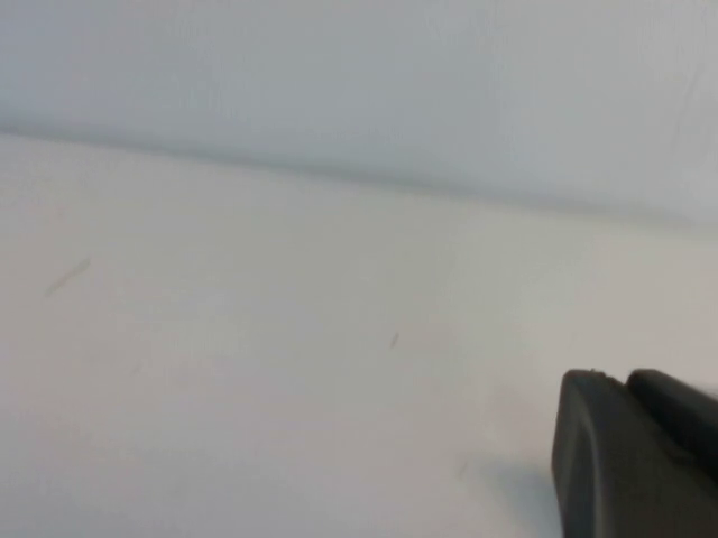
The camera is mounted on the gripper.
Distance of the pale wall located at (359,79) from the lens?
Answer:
575 millimeters
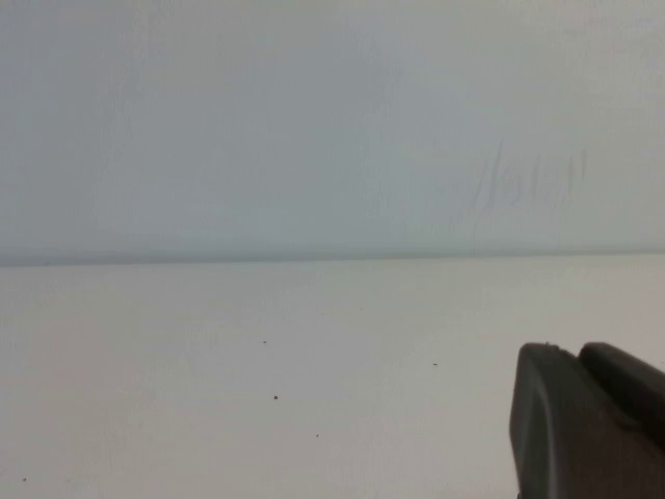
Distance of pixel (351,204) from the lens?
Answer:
680 millimeters
